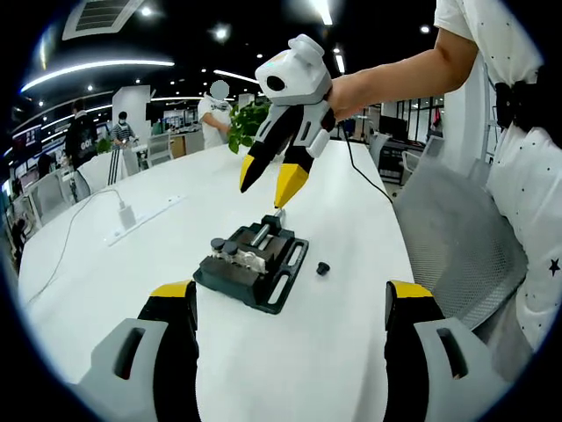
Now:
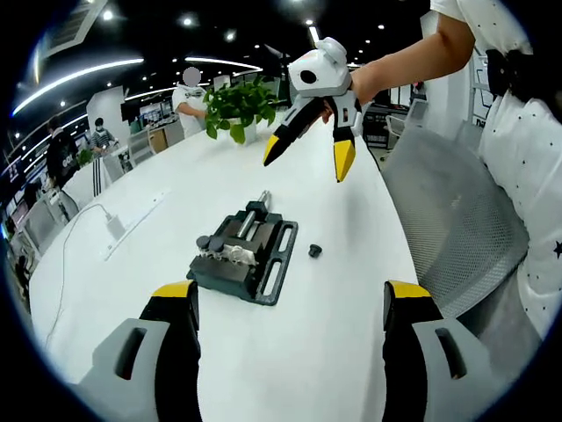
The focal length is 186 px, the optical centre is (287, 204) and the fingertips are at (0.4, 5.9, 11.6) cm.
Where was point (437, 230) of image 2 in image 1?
[442, 263]
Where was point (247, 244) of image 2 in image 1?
[259, 252]
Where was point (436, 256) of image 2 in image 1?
[439, 287]
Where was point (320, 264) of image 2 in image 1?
[327, 281]
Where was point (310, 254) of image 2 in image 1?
[318, 271]
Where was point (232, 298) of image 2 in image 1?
[236, 302]
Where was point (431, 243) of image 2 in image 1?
[436, 277]
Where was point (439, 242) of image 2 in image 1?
[443, 275]
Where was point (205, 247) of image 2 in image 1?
[219, 248]
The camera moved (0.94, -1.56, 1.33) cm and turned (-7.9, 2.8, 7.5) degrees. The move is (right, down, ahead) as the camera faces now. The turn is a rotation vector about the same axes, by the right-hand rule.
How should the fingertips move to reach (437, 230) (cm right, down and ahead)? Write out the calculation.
Same point in image 1: (442, 263)
Lens distortion: too large to triangulate
Estimated depth ≈ 22.9 cm
Right of the camera ≈ 24.5 cm
Down from the camera ≈ 4.2 cm
From the fingertips = (right, down, depth) − fingertips = (24.5, 4.2, 22.9) − (0.4, 5.9, 11.6) = (24.1, -1.7, 11.3) cm
Between the fingers? no
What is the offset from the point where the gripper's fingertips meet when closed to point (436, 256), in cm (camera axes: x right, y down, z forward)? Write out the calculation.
Same point in image 1: (439, 287)
Lens distortion: too large to triangulate
Estimated depth ≈ 20.5 cm
Right of the camera ≈ 22.4 cm
Down from the camera ≈ 7.7 cm
From the fingertips = (right, down, depth) − fingertips = (22.4, 7.7, 20.5) − (0.4, 5.9, 11.6) = (22.0, 1.8, 8.9) cm
Between the fingers? no
